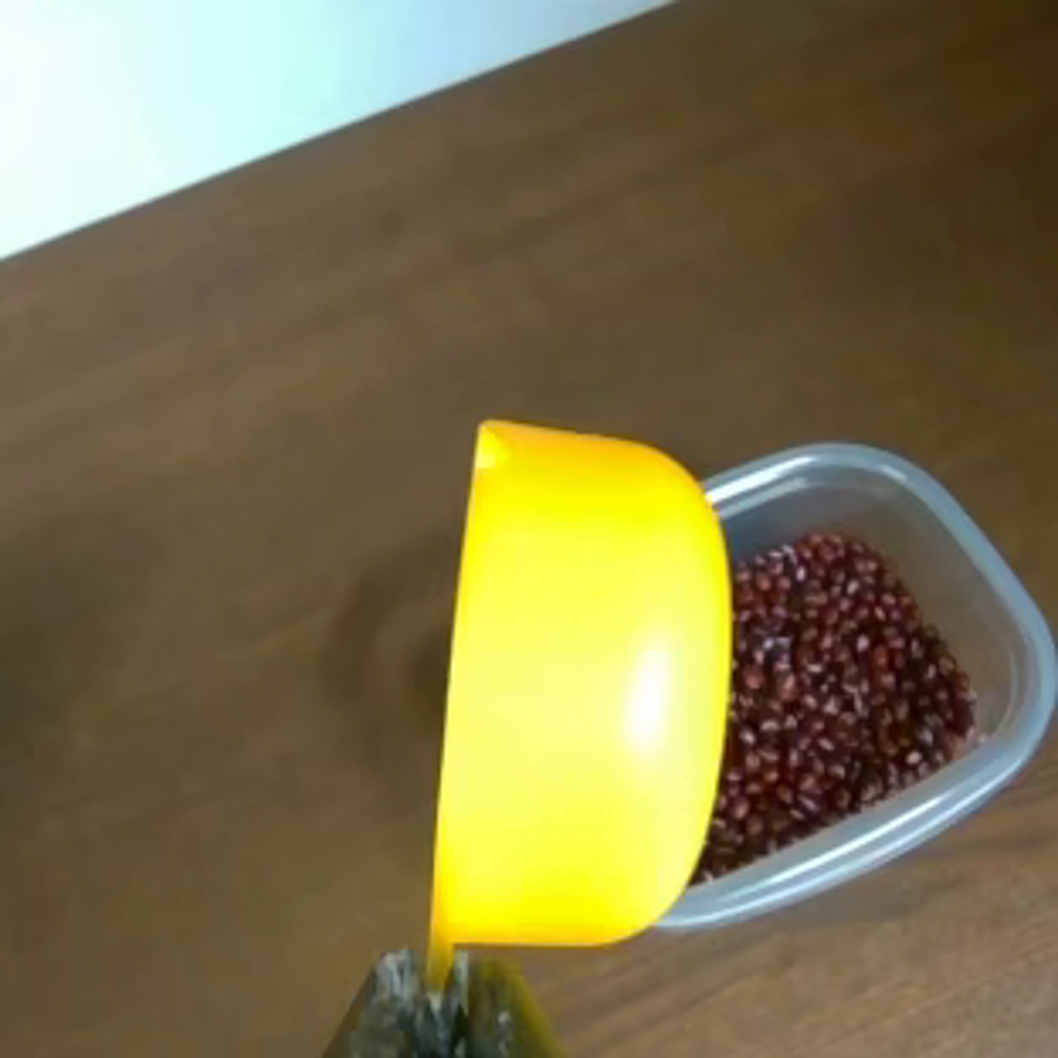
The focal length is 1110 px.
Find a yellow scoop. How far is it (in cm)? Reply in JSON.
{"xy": [591, 615], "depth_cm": 9.4}
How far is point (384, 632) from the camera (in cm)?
41.2
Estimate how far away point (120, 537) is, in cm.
44.0
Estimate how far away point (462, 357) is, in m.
0.46
